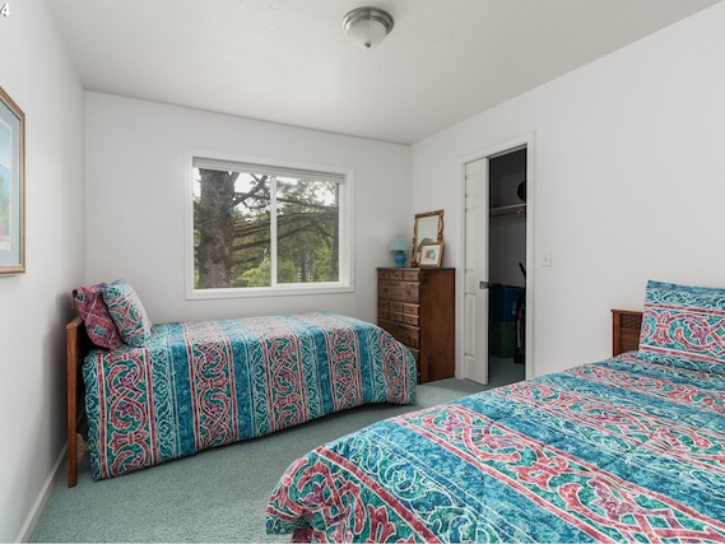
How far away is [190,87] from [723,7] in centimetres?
330

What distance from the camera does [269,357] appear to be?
2497 mm

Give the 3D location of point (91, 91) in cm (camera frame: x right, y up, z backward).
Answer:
(-212, 141, -293)

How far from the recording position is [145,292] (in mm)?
3130

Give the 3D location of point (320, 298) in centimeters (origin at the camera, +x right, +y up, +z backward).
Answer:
(-43, -27, -388)

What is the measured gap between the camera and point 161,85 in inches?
112

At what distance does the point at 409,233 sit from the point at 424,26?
2398 mm

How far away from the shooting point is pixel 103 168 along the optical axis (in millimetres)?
2987

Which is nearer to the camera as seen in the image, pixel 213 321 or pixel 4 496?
pixel 4 496

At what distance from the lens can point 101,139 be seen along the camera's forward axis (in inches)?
117

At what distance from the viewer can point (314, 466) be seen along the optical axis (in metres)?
1.05

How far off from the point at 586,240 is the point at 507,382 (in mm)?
1560

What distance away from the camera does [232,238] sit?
3612 millimetres

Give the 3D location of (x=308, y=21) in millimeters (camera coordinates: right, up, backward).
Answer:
(-298, 1391, -2087)

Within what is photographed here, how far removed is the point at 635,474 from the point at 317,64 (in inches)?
105

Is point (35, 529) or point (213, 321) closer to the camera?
point (35, 529)

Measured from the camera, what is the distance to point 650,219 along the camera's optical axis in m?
2.29

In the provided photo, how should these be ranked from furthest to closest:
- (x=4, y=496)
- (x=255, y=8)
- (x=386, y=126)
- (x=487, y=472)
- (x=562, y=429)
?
(x=386, y=126) > (x=255, y=8) > (x=4, y=496) > (x=562, y=429) > (x=487, y=472)

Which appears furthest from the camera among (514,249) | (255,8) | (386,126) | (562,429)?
(514,249)

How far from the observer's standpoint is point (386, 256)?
4.28 metres

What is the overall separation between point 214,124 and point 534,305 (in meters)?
3.14

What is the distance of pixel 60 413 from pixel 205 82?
239 cm
